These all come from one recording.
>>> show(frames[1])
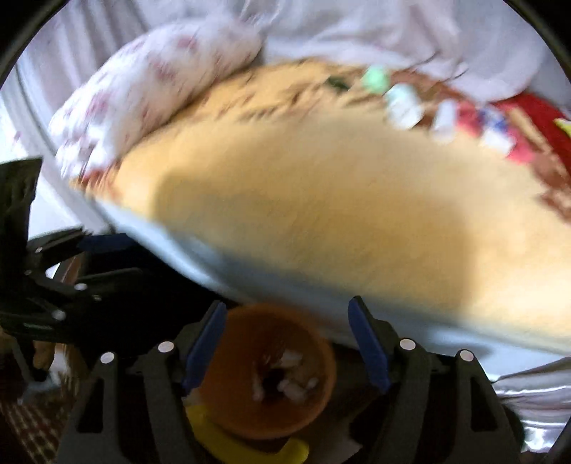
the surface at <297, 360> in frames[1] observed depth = 50.3 centimetres
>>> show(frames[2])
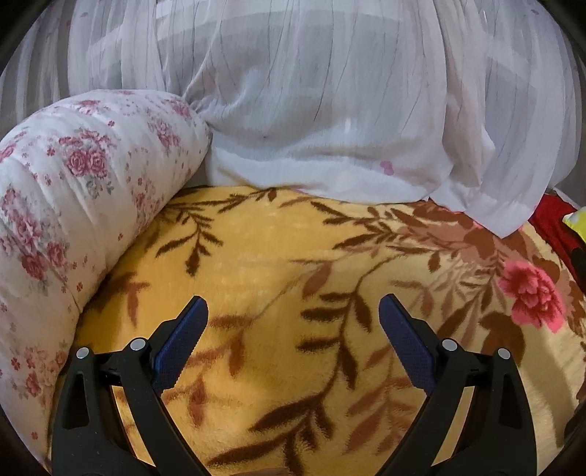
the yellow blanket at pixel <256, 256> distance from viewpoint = 29.7 centimetres
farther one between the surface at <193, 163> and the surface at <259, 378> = the surface at <193, 163>
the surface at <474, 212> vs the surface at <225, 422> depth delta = 24.8 centimetres
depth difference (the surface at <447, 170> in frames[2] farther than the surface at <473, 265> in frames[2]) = 11.4 centimetres
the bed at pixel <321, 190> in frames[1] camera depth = 14.9 centimetres
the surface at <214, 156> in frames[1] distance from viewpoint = 21.2 centimetres
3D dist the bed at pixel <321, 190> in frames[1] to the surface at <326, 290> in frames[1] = 7.3 centimetres
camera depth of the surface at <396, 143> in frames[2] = 37.7 centimetres
